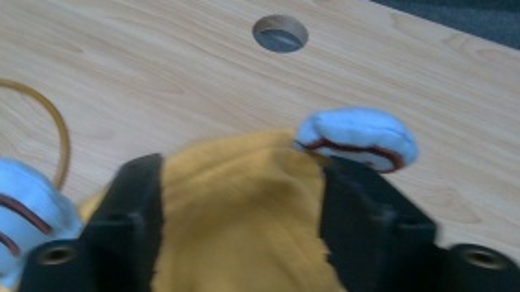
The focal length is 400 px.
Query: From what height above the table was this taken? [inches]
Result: about 9.8 in
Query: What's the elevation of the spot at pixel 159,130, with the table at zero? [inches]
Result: about 0.0 in
